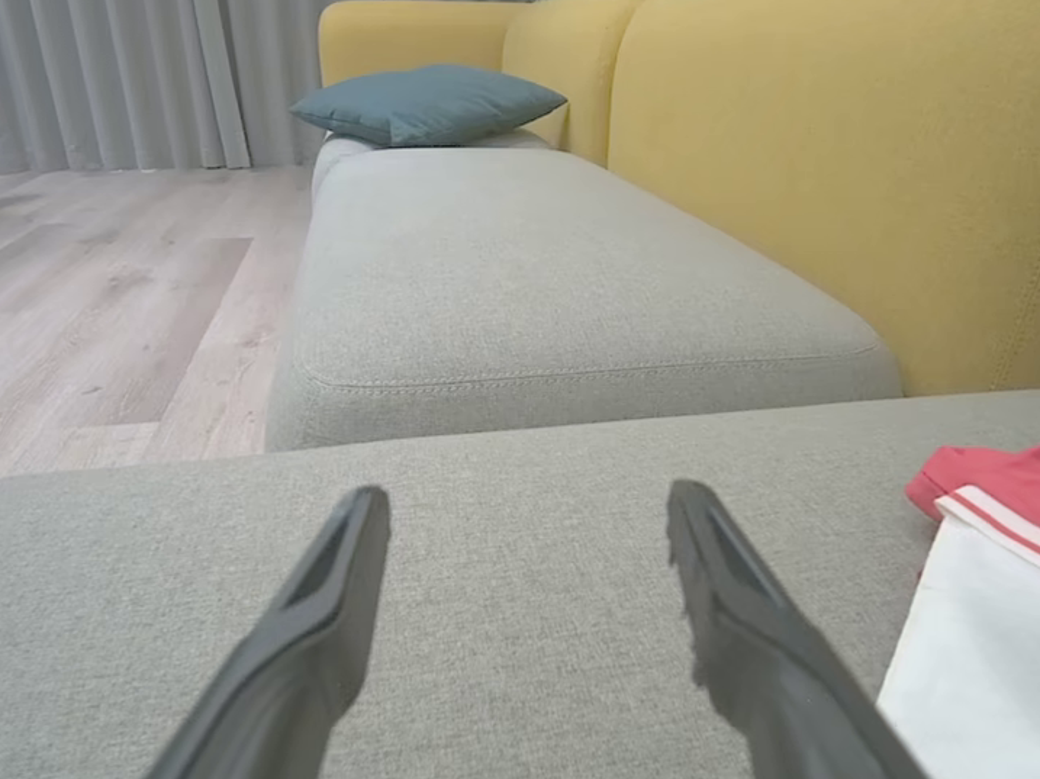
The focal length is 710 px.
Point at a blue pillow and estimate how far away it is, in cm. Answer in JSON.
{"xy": [437, 103], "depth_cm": 151.3}
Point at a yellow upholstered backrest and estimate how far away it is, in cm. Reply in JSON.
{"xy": [1010, 125], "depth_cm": 55.5}
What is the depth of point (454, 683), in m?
0.231
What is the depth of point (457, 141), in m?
1.533
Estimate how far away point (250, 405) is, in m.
1.225
